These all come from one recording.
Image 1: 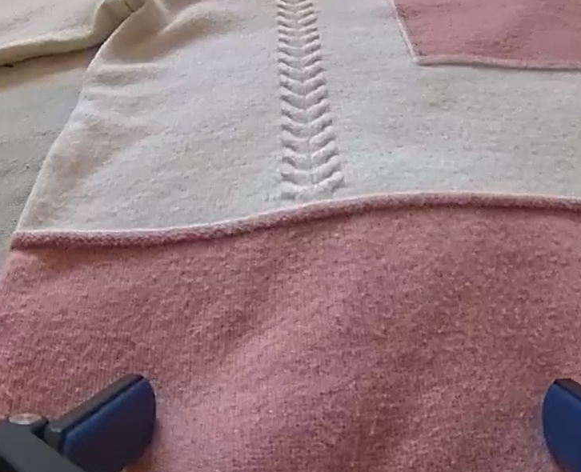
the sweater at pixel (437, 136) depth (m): 0.227
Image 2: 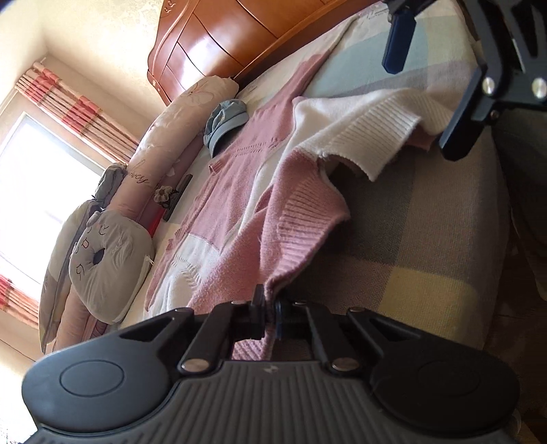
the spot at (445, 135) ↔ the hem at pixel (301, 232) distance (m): 0.104
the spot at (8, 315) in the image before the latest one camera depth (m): 0.165
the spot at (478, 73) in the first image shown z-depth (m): 0.260
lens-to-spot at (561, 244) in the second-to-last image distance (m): 0.183
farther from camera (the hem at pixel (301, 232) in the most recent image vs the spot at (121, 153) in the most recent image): spot at (121, 153) in the most recent image
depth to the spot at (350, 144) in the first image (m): 0.221
